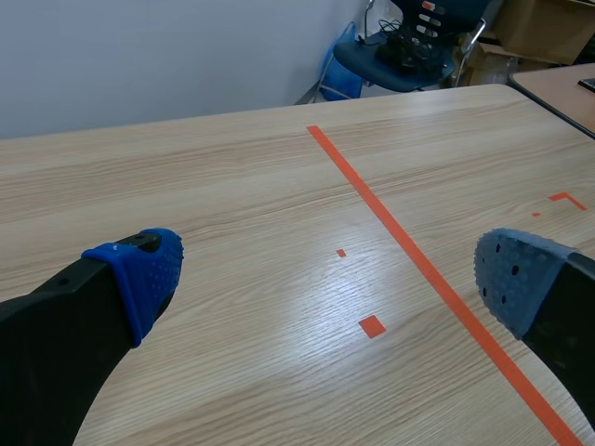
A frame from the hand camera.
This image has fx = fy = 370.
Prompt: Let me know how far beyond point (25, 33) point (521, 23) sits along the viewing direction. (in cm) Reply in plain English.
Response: Point (521, 23) is 69.2 centimetres farther back.

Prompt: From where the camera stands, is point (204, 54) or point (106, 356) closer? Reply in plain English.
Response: Point (106, 356) is closer to the camera.

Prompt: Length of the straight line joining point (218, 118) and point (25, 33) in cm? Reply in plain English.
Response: I'd say 52.3 centimetres.

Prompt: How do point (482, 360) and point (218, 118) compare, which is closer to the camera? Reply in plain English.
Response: Going with point (482, 360).

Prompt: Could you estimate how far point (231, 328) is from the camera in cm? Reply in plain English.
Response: It's roughly 31.9 centimetres from the lens.

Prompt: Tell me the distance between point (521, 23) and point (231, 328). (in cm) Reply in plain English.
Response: About 166.9 centimetres apart.

